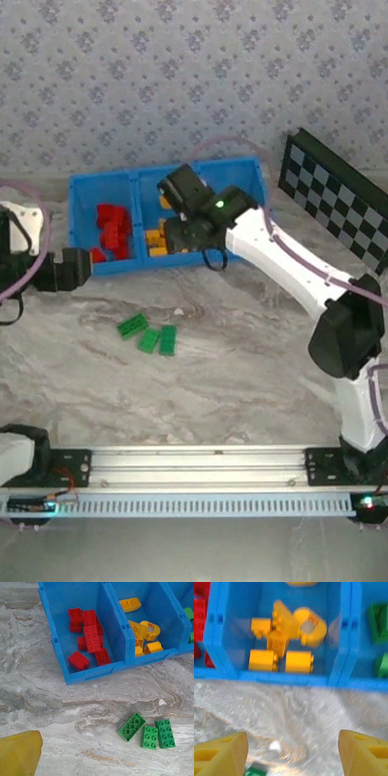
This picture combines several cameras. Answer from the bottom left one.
distance gripper fingertips→the blue tray near (121, 634)? (in mm)
About 286 millimeters
